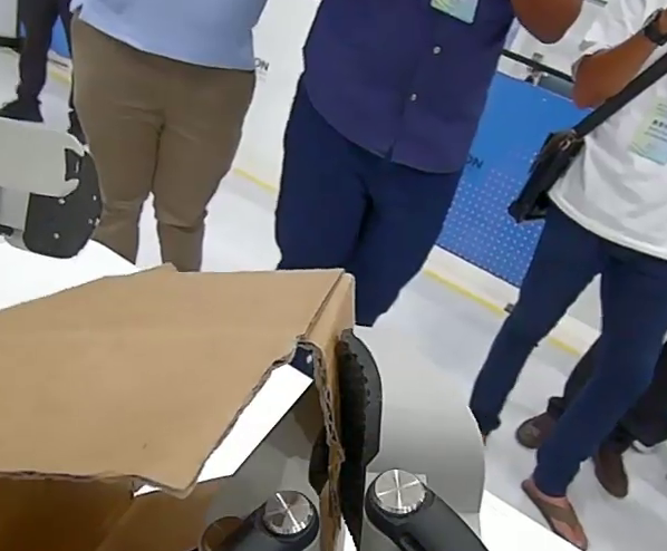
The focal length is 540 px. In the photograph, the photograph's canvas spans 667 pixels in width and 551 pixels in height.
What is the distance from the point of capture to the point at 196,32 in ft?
3.810

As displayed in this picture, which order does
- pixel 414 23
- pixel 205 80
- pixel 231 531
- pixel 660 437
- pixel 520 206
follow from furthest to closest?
pixel 660 437 > pixel 520 206 > pixel 205 80 > pixel 414 23 > pixel 231 531

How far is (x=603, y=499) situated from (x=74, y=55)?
1.966 m

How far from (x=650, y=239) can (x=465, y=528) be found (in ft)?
4.620

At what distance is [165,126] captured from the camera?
4.224 feet

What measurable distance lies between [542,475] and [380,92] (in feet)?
3.974

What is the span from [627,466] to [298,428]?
88.13 inches

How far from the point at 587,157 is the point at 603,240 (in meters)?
0.209

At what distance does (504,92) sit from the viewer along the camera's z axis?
2.771 m

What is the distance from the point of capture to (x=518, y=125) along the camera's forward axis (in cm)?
279.1

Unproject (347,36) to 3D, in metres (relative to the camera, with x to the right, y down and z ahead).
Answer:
(0.017, -0.453, 1.099)

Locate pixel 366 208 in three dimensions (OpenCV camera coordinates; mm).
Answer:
(60, -147, 1281)

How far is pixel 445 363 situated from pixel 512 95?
147.1 centimetres

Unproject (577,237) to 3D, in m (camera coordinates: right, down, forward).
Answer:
(0.618, -0.095, 1.378)

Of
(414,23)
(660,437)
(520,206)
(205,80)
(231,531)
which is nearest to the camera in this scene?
(231,531)

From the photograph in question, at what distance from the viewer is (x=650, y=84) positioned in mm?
1193

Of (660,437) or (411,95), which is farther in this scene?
(660,437)

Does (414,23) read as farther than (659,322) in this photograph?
No

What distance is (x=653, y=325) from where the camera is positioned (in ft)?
4.413

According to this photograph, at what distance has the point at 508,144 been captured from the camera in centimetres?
283.4

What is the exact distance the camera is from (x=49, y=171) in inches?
11.04

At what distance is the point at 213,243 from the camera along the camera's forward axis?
2.420m
